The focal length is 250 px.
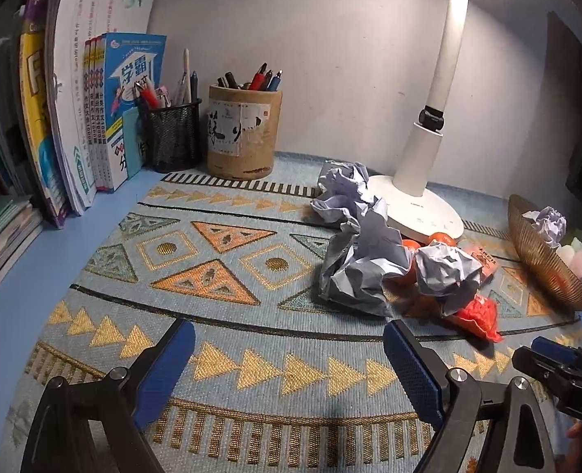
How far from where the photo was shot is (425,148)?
0.295m

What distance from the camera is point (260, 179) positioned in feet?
1.109

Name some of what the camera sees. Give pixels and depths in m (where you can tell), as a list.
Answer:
- black mesh pen cup [173, 136]
- bamboo pen holder [245, 132]: 0.287 m

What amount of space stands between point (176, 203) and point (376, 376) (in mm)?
263

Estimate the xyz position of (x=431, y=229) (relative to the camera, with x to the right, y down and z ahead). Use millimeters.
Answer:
(169, -11, 270)

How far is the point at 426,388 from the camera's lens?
64mm

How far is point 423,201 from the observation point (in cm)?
33.1

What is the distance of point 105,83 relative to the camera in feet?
0.613

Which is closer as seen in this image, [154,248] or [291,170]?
[154,248]

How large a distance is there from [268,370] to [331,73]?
378mm

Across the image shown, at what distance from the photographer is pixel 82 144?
8.40 inches

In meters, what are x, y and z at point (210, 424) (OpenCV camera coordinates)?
(-0.044, 0.102, 0.104)

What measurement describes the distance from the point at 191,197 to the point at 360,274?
214mm

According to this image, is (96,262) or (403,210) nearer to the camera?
(96,262)

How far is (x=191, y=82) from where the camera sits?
1.008 feet

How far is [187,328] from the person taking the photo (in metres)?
0.100

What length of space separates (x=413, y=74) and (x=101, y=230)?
47.1 centimetres
